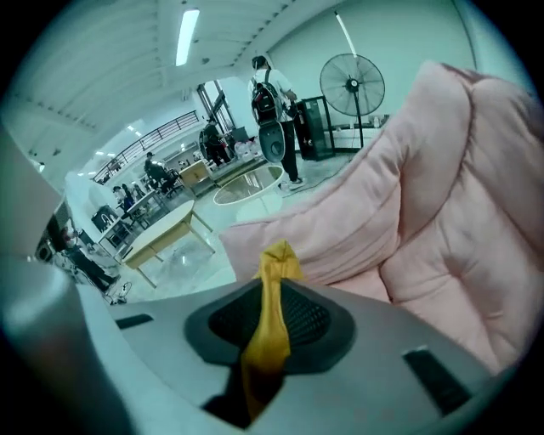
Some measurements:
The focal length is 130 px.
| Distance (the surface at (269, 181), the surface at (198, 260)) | 106.0 cm |
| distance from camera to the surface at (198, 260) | 116.8 cm |
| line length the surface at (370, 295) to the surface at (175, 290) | 145.5 cm |
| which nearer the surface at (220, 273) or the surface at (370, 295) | The surface at (370, 295) |
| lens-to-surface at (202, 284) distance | 92.8 cm |
